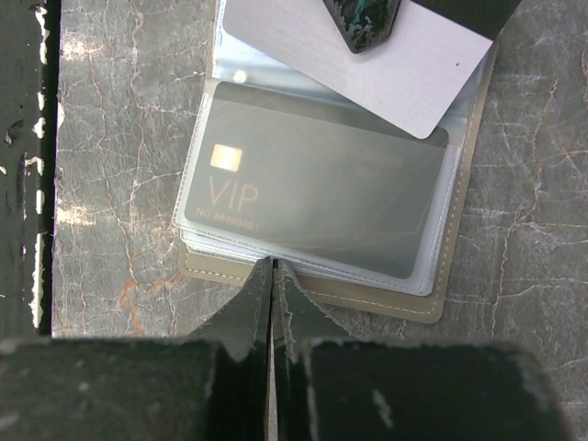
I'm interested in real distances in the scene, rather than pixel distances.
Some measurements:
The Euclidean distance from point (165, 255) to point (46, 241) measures 6.2 cm.
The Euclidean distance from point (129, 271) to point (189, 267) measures 3.0 cm.
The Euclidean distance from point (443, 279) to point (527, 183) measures 4.5 cm.
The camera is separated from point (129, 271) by 17.5 cm.
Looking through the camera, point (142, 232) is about 17.2 cm away.
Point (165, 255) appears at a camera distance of 17.1 cm.
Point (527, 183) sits 14.3 cm from the camera.
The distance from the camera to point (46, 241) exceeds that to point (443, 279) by 3.0 cm.
